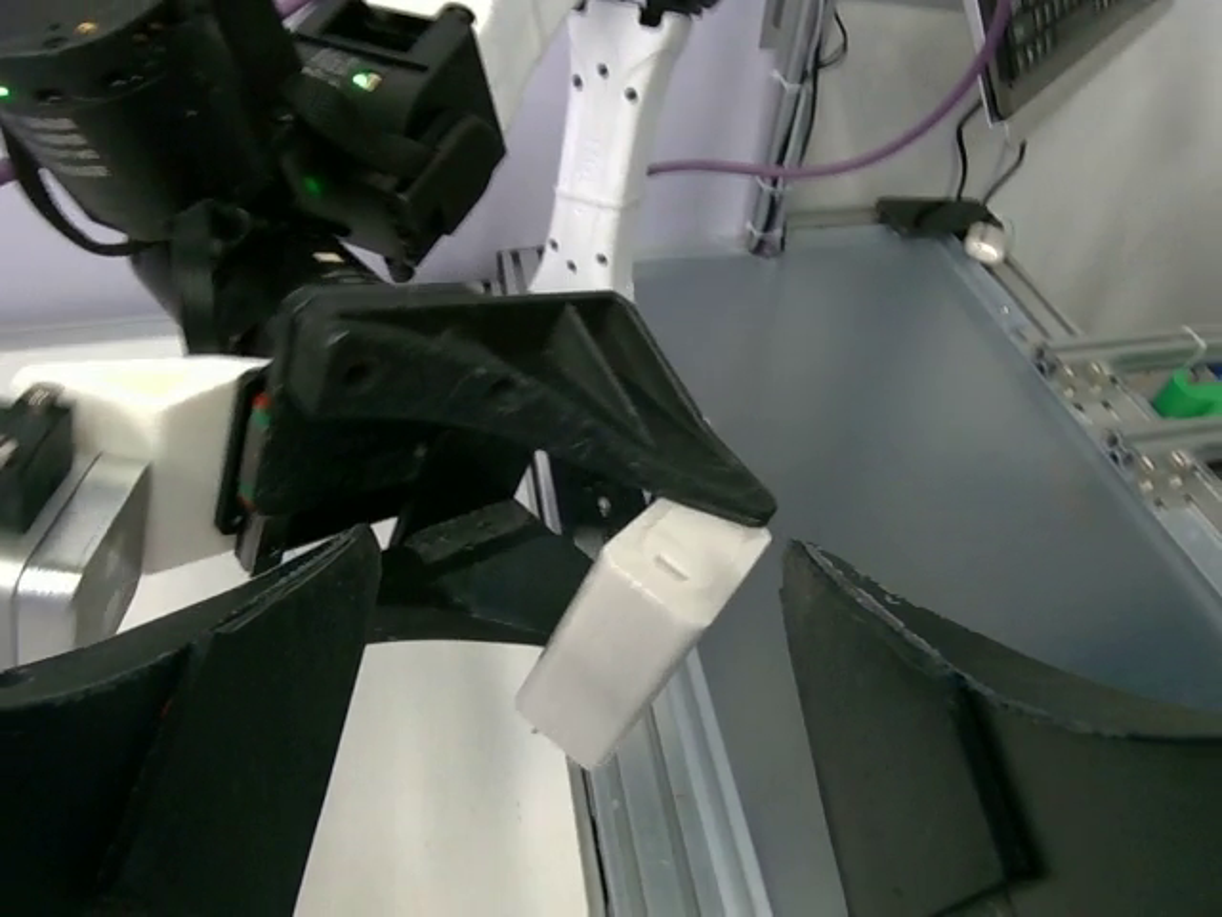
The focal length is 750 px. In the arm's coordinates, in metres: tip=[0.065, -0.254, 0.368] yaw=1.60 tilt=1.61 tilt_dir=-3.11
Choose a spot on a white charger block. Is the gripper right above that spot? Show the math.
White charger block: at (663, 577)
Where the gripper would land: (581, 616)
Offset right in the picture ≈ 0.018 m
Offset up in the picture ≈ 0.005 m
Picture right, in the arm's axes = (cos(yaw), sin(yaw)) = (cos(1.60), sin(1.60)) = (-0.029, 1.000)
Picture up, in the arm's axes = (-sin(yaw), cos(yaw)) = (-1.000, -0.029)
Move = offset right × picture right + offset up × picture up = 0.018 × (-0.029, 1.000) + 0.005 × (-1.000, -0.029) = (-0.006, 0.018) m
Goal = tip + move = (0.065, -0.254) + (-0.006, 0.018) = (0.059, -0.236) m
Length of the move = √((-0.006)² + 0.018²) = 0.019 m
Lined up (within 0.02 m)? 0.019 < 0.02, so yes
